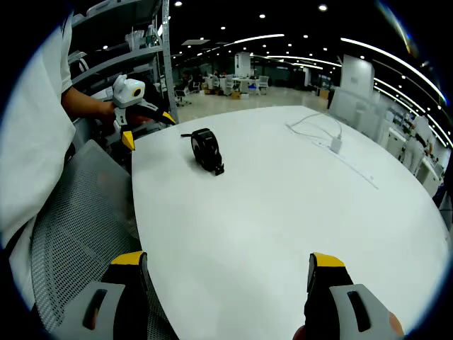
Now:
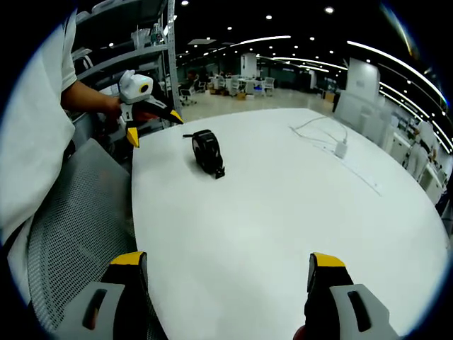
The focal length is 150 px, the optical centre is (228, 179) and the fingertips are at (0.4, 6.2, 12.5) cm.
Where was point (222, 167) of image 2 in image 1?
[222, 164]
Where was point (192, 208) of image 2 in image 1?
[194, 205]
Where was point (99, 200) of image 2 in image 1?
[100, 201]
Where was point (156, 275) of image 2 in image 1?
[156, 275]
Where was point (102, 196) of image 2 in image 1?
[103, 196]
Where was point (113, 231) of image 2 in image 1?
[115, 230]
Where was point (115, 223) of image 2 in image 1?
[116, 223]
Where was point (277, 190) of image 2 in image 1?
[276, 186]
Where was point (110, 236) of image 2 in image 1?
[112, 236]
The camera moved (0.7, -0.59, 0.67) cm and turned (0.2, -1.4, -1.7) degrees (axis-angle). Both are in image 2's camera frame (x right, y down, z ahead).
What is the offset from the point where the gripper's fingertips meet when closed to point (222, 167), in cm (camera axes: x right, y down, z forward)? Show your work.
Same point in image 1: (222, 164)
Lens distortion: small
Without the rotation = (222, 164) rotated by (-0.2, 1.4, 1.7) degrees = (226, 164)
Disparity in x = 226 − 222 = 4 px, too small to triangulate
Depth ≈ 33.2 cm
Right of the camera = (x − centre x) × depth ÷ focal length = (222 − 228) × 33.2 ÷ 150 = -1.3 cm
Down from the camera = (y − centre y) × depth ÷ focal length = (167 − 179) × 33.2 ÷ 150 = -2.7 cm
From the fingertips = (right, down, depth) − fingertips = (-1.3, -2.7, 33.2) − (0.4, 6.2, 12.5) = (-1.7, -8.9, 20.7) cm
Is that point where the fingertips would close? no
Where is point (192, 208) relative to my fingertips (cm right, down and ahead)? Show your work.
Same point in image 1: (194, 205)
Lens distortion: small
Without the rotation = (194, 205) rotated by (-0.2, 1.4, 1.7) degrees = (197, 204)
Disparity in x = 197 − 192 = 5 px, too small to triangulate
Depth ≈ 26.1 cm
Right of the camera = (x − centre x) × depth ÷ focal length = (192 − 228) × 26.1 ÷ 150 = -6.3 cm
Down from the camera = (y − centre y) × depth ÷ focal length = (208 − 179) × 26.1 ÷ 150 = 5.0 cm
From the fingertips = (right, down, depth) − fingertips = (-6.3, 5.0, 26.1) − (0.4, 6.2, 12.5) = (-6.7, -1.2, 13.6) cm
Is that point where the fingertips would close? no
